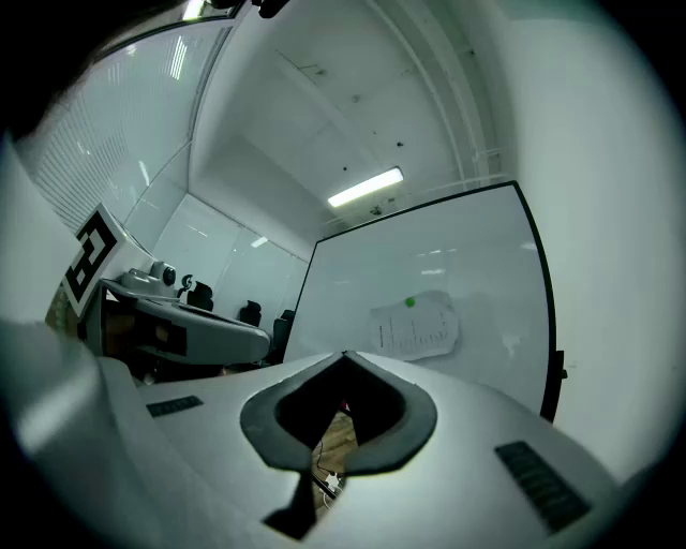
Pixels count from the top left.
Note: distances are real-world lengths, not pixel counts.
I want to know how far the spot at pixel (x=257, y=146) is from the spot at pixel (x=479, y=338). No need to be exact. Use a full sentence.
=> The straight-line distance between the spot at pixel (x=257, y=146) and the spot at pixel (x=479, y=338) is 12 feet.
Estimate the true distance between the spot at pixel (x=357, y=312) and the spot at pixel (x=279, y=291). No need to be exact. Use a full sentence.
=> The Euclidean distance from the spot at pixel (x=357, y=312) to the spot at pixel (x=279, y=291) measures 9 feet.
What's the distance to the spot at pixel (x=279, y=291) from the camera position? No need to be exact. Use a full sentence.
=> The estimated depth of the spot at pixel (x=279, y=291) from the camera is 10 feet.
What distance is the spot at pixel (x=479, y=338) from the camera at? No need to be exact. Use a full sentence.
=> The spot at pixel (x=479, y=338) appears at a camera distance of 1 foot.
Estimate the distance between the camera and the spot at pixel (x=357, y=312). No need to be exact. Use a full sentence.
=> As far as I can tell, the spot at pixel (x=357, y=312) is 2 feet from the camera.
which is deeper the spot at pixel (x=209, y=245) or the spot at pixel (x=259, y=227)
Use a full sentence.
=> For the spot at pixel (x=209, y=245) versus the spot at pixel (x=259, y=227), the deeper object is the spot at pixel (x=259, y=227).
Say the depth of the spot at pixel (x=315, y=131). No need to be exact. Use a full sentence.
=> The spot at pixel (x=315, y=131) is at a depth of 7 feet.
